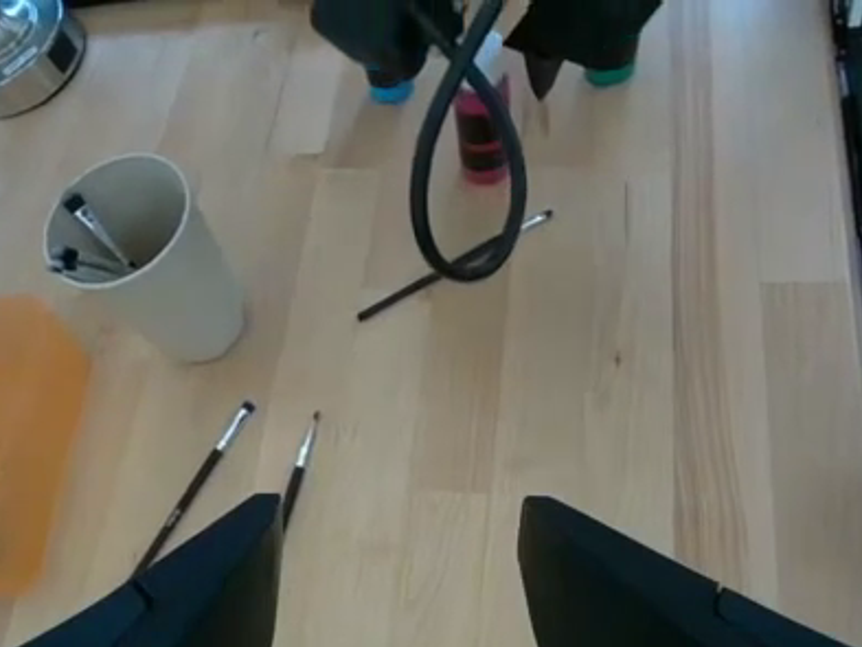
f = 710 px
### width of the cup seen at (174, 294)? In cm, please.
About 7.6 cm, judging by the image.

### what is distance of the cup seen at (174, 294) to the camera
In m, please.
Maybe 0.390 m.

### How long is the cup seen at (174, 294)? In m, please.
Estimated 0.131 m.

